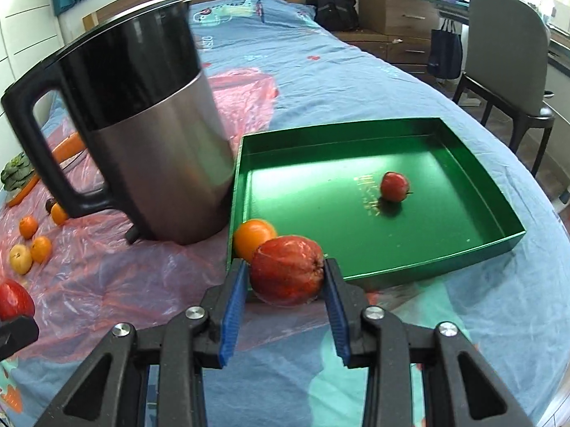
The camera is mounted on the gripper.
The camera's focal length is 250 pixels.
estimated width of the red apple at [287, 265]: 3.3 centimeters.
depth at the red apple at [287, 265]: 10.3 centimeters.
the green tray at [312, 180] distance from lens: 29.8 centimeters.
